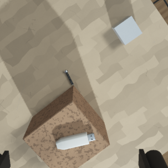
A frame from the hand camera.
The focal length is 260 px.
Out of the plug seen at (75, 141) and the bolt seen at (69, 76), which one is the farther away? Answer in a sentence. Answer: The bolt is further away.
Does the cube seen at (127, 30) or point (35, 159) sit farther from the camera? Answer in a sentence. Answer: That's point (35, 159).
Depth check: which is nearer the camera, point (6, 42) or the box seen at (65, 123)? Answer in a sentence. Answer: The box seen at (65, 123) sits closer.
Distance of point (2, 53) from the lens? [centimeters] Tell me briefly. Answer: Roughly 31.2 centimetres.
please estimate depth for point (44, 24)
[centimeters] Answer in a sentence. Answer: It's roughly 30.5 centimetres from the lens.
